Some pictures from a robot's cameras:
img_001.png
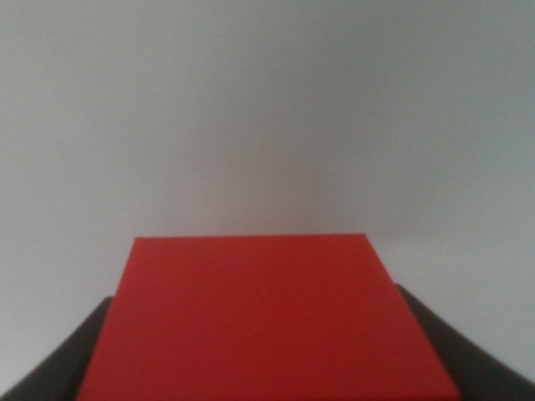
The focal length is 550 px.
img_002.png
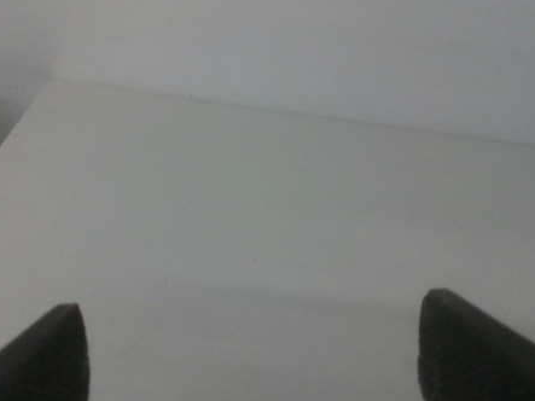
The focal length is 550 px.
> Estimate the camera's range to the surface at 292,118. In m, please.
0.654 metres.
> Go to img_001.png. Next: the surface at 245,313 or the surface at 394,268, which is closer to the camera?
The surface at 245,313.
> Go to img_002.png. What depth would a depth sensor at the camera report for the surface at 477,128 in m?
0.679 metres.
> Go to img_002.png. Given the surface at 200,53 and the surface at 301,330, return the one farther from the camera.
The surface at 200,53.
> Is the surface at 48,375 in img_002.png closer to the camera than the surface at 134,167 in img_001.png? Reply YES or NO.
YES.
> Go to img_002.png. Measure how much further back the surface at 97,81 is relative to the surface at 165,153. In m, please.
0.091 metres.
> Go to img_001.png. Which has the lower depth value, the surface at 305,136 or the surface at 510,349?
The surface at 305,136.
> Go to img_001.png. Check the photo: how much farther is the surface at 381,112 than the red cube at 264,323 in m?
0.054 metres.
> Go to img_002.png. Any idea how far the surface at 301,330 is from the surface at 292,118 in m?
0.331 metres.
